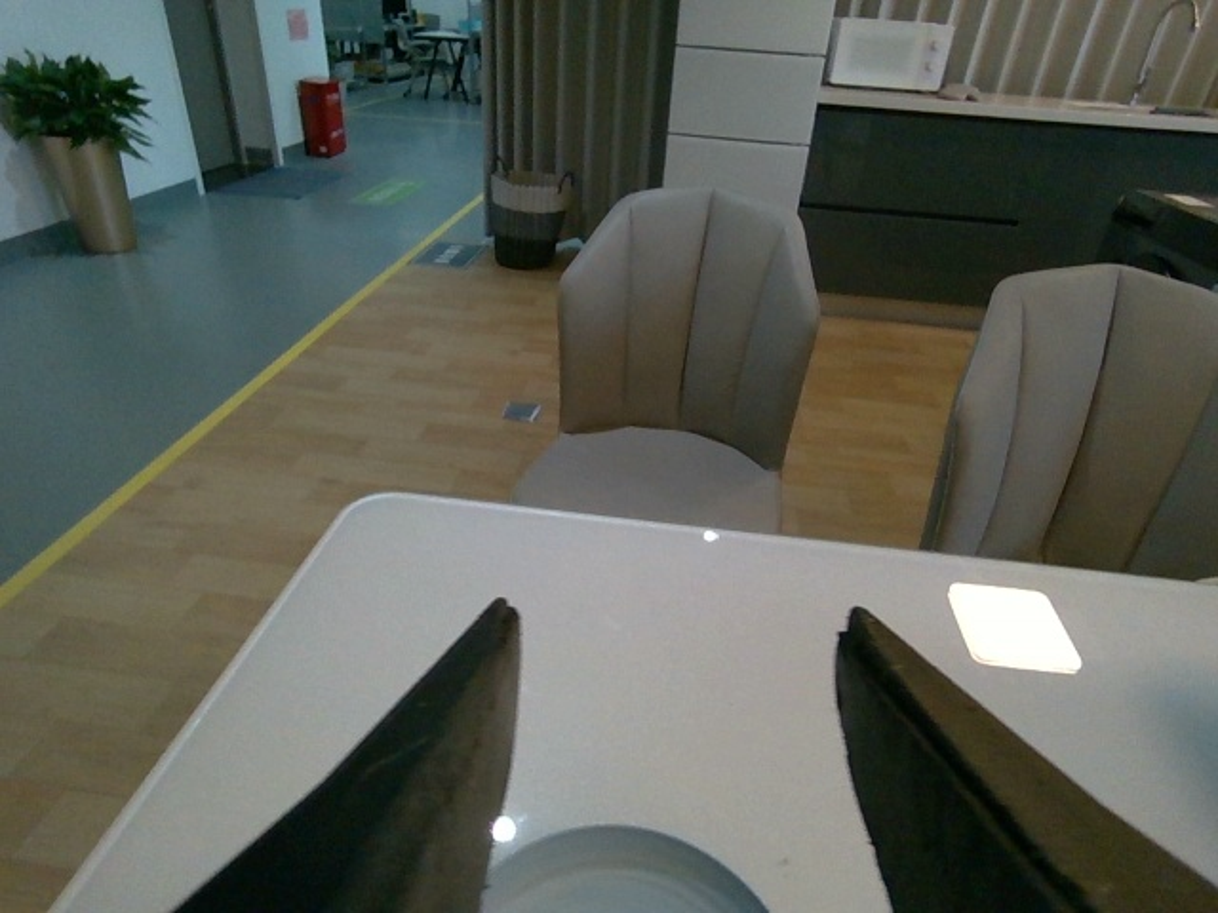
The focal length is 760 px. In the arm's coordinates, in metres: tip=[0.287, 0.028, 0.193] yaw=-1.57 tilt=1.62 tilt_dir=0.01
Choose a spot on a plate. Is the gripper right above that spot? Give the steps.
Plate: pixel (621, 875)
Going straight down, the gripper lands: below the picture
Offset right in the picture: about 0.014 m
Offset up in the picture: about 0.204 m
Picture right, in the arm's axes = (cos(yaw), sin(yaw)) = (cos(-1.57), sin(-1.57)) = (0.001, -1.000)
Picture up, in the arm's axes = (-sin(yaw), cos(yaw)) = (1.000, 0.001)
Move = offset right * picture right + offset up * picture up = 0.014 * (0.001, -1.000) + 0.204 * (1.000, 0.001) = (0.204, -0.014) m
Target = tip + move = (0.287, 0.028) + (0.204, -0.014) = (0.491, 0.014) m
Length of the move = sqrt(0.204^2 + (-0.014)^2) = 0.204 m
Lined up (within 0.02 m)? 0.204 >= 0.02, so no
